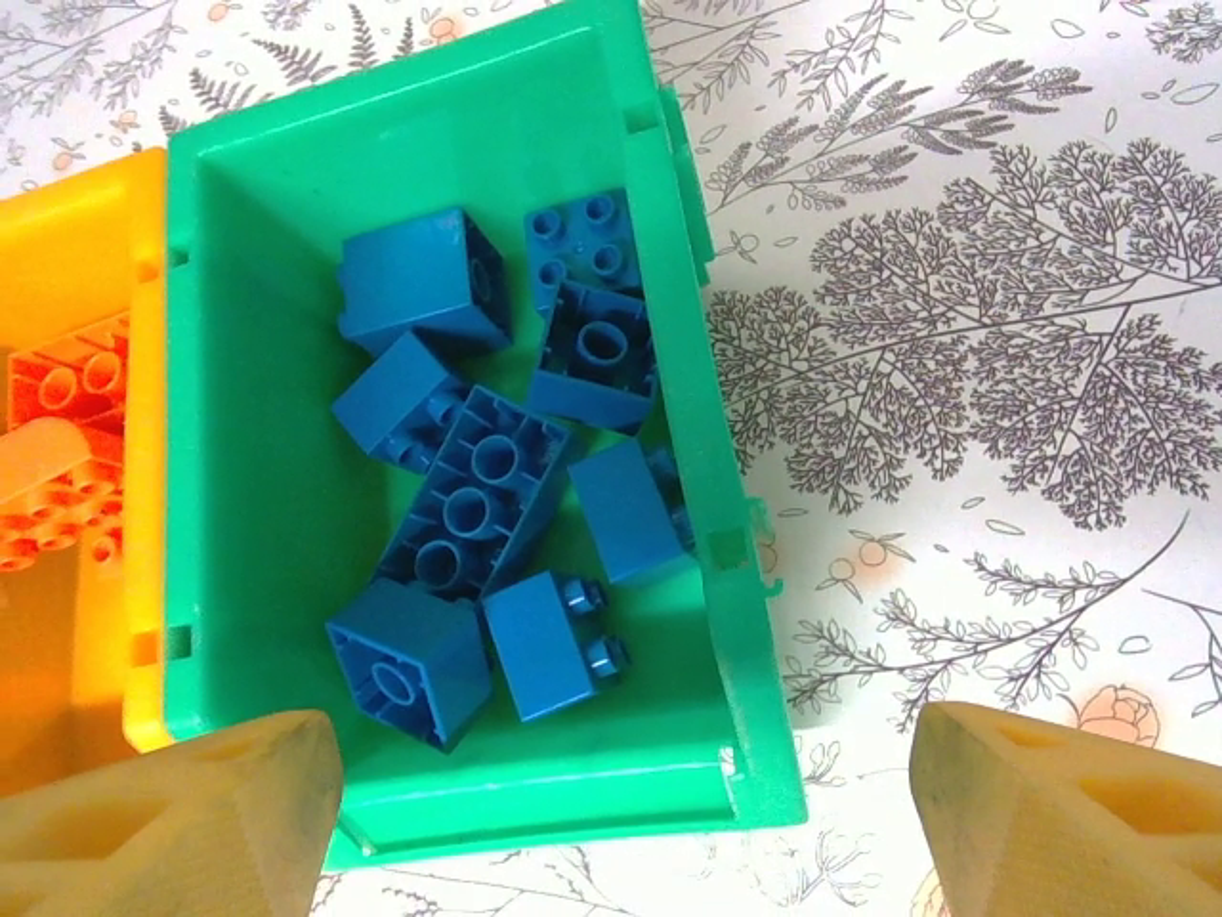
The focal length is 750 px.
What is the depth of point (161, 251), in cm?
17.5
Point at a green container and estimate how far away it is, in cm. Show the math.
Pixel: (545, 109)
Edges: (370, 71), (500, 847)
Size in the image = √((500 - 370)² + (847 - 71)²) = 787 px
Actual size ≈ 18.1 cm
Distance from the camera = focal length × actual size / size in the image = 750 × 18.1 / 787 = 17.2 cm
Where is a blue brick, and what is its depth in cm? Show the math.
Pixel: (409, 648)
Edges: (332, 621), (489, 691)
Size in the image = √((489 - 332)² + (691 - 621)²) = 172 px
Actual size ≈ 4.2 cm
Distance from the camera = focal length × actual size / size in the image = 750 × 4.2 / 172 = 18.3 cm
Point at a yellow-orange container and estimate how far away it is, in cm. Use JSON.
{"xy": [83, 239], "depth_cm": 19.7}
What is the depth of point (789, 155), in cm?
22.5
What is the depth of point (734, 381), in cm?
21.5
